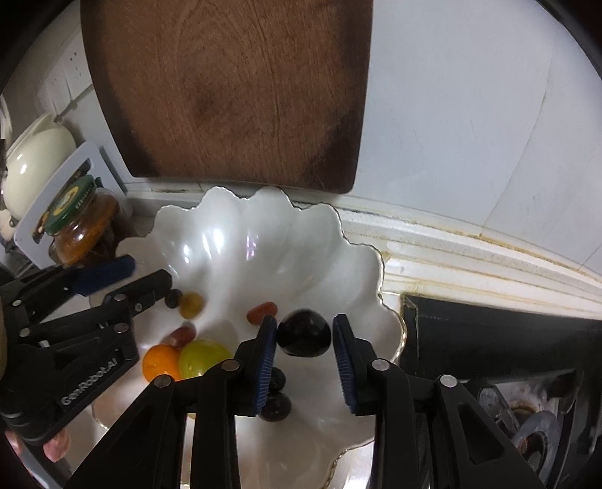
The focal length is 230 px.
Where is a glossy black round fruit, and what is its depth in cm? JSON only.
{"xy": [303, 333], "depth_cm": 10.9}
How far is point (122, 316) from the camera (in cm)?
8.4
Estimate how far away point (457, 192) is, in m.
0.18
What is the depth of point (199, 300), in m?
0.22
